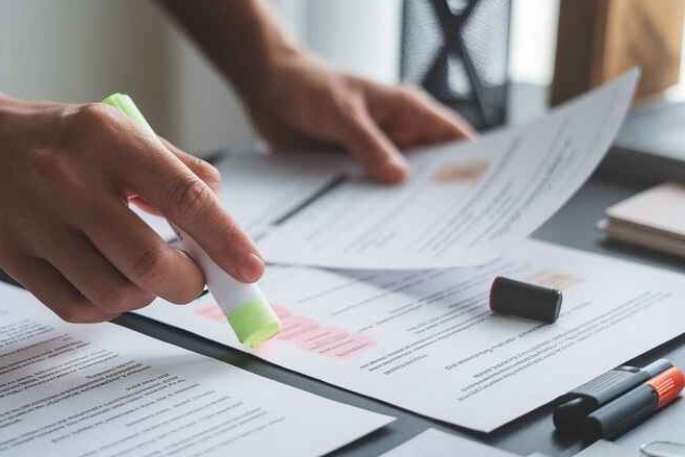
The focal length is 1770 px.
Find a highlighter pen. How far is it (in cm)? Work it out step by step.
Location: (218, 279)
Edges: (113, 94), (263, 341)
Span in the image = √((263 − 113)² + (341 − 94)²) = 289 px
True span ≈ 13.1 cm
Depth = focal length × true span / span in the image = 1770 × 13.1 / 289 = 80.2 cm
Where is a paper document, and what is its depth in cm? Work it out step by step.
Location: (457, 195)
Edges: (270, 260), (623, 120)
Span in the image = √((623 − 270)² + (260 − 120)²) = 380 px
True span ≈ 20.4 cm
Depth = focal length × true span / span in the image = 1770 × 20.4 / 380 = 95.0 cm
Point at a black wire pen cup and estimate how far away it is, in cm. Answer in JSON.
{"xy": [447, 43], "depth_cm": 112.6}
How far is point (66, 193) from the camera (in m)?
0.801
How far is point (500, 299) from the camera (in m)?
0.843
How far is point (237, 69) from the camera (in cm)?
113.2
